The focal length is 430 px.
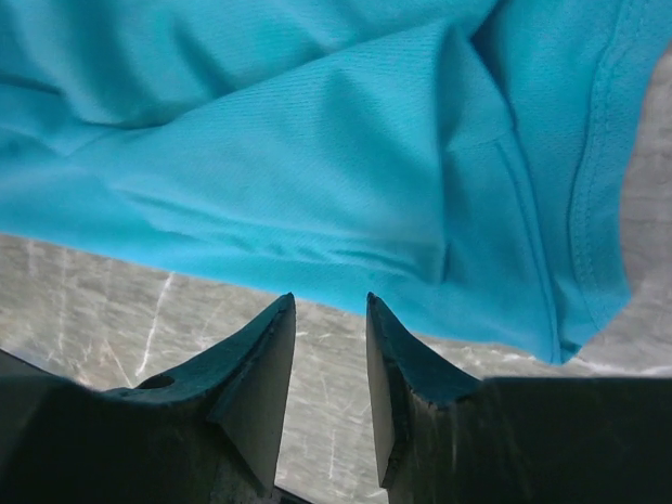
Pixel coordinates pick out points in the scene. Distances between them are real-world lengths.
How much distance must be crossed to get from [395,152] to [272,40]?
0.054 m

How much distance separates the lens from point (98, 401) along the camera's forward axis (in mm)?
41

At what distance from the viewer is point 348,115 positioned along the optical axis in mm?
120

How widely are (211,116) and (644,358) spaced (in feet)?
0.602

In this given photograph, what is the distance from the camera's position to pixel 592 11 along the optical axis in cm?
9.9

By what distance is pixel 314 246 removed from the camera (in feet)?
0.560

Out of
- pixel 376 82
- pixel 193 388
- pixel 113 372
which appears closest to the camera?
pixel 193 388

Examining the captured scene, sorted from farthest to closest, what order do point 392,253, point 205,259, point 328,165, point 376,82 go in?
point 205,259 > point 392,253 > point 328,165 > point 376,82

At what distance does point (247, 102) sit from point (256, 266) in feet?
0.292

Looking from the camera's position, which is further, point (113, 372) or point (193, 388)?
point (113, 372)

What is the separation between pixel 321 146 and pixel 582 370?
14.6 centimetres

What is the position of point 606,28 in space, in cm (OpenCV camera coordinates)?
(6.5, -5.4, 10.0)

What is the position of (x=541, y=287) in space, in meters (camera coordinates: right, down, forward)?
(0.074, 0.013, 0.152)

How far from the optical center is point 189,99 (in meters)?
0.158

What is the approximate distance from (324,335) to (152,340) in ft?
0.532

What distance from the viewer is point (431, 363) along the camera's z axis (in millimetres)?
87

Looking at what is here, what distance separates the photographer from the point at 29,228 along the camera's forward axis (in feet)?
0.879

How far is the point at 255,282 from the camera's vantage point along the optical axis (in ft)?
0.684

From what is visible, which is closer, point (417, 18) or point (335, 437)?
point (417, 18)

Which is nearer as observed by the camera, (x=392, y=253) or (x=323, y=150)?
(x=323, y=150)

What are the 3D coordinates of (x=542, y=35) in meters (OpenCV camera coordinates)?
(0.052, -0.055, 0.106)

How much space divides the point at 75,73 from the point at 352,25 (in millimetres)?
108

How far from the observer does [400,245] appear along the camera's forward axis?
156 millimetres
